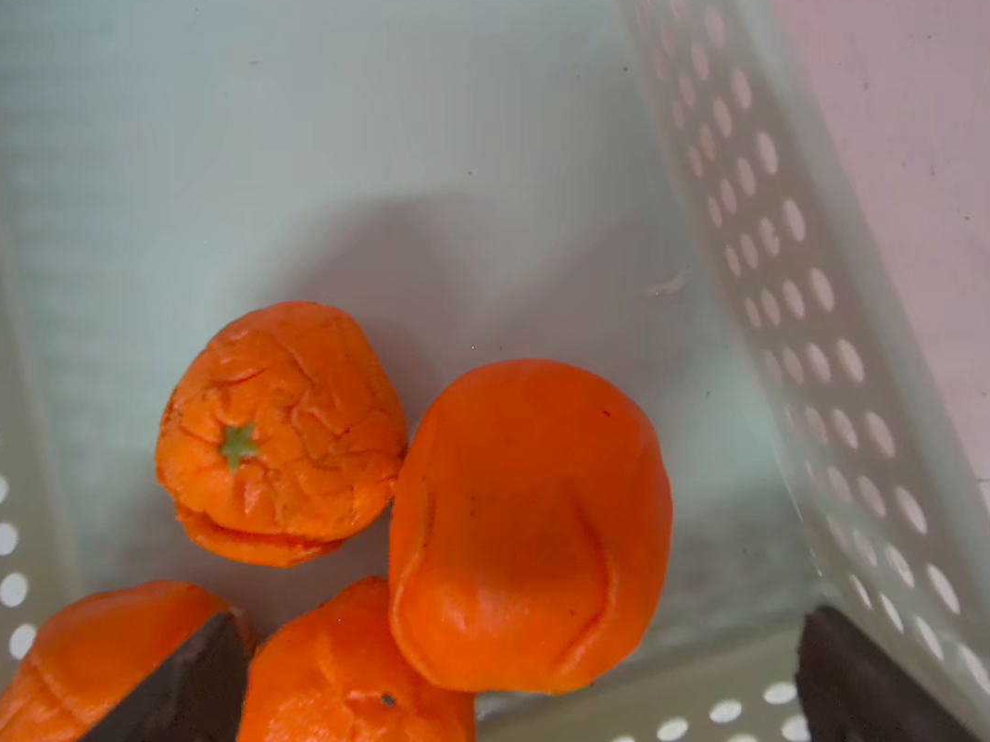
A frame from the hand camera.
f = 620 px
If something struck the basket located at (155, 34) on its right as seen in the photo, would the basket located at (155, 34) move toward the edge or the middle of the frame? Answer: the edge
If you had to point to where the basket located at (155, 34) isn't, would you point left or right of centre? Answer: right
